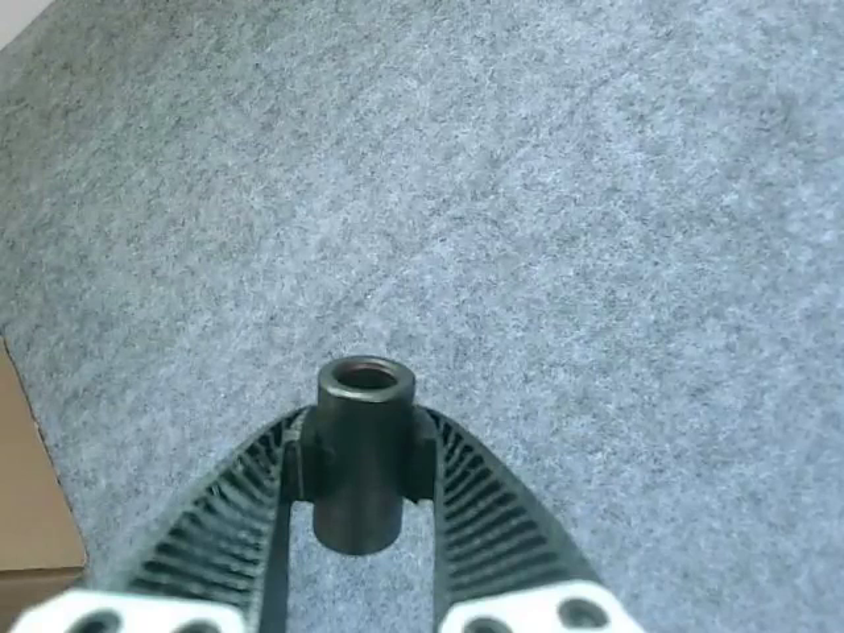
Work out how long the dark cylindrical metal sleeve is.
3.9 centimeters
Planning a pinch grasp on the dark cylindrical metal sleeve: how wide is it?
1.6 centimeters
